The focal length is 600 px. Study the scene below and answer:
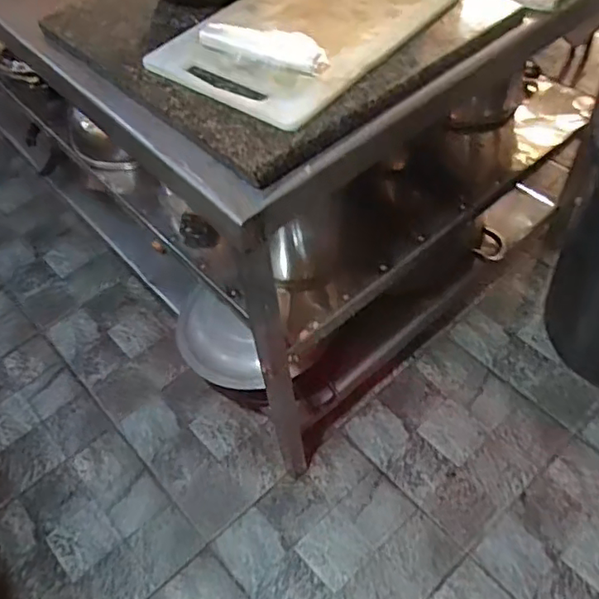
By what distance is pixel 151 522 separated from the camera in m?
1.36

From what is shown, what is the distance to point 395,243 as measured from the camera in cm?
143.9

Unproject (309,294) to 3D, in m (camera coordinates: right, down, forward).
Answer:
(0.019, -0.009, 1.225)

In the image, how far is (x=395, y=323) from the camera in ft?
4.73

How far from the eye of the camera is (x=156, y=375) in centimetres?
161.9

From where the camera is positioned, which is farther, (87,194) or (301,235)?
(87,194)

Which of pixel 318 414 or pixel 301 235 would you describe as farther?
pixel 318 414

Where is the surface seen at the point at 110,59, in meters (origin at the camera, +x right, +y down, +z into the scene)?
(-0.299, -0.379, 0.951)

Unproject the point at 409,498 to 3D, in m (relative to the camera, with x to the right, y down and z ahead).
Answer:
(0.250, 0.450, 1.359)

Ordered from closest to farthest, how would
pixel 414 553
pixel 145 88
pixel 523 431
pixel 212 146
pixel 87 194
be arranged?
pixel 212 146, pixel 145 88, pixel 414 553, pixel 523 431, pixel 87 194

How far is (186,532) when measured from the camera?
1341mm

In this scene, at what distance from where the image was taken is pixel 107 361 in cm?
163.6

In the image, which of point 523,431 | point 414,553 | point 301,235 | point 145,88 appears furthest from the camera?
point 523,431

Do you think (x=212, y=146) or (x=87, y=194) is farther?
(x=87, y=194)

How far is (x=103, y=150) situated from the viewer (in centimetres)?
146.3

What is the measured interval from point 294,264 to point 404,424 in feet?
1.75

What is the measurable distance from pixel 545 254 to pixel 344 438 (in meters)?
0.87

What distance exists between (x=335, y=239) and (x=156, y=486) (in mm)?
729

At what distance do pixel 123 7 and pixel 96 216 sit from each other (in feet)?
2.88

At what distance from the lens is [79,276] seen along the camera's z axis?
1.78m

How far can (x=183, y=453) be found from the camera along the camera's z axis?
1462 millimetres

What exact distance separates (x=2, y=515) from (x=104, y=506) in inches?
9.53

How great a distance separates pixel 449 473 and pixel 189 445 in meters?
0.62
